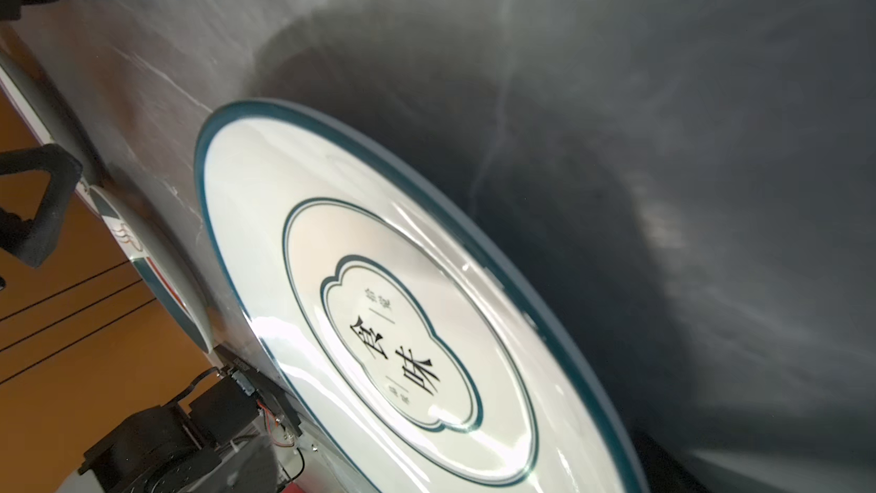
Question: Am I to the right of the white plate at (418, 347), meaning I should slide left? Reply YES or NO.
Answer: YES.

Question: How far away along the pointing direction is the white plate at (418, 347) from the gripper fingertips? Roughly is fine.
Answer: The white plate at (418, 347) is 4 centimeters ahead.

